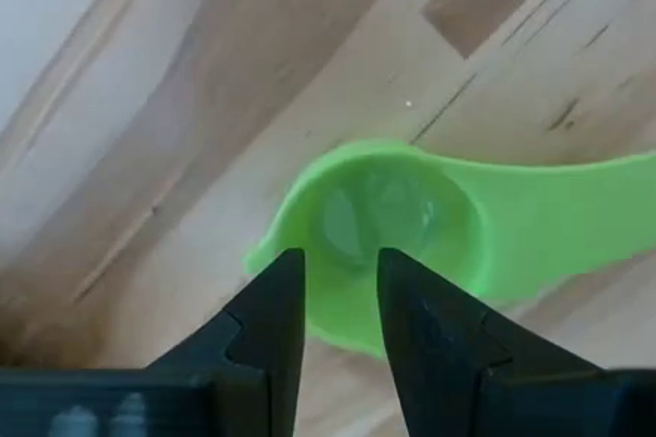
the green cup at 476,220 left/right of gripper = right
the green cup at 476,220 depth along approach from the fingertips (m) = 0.03
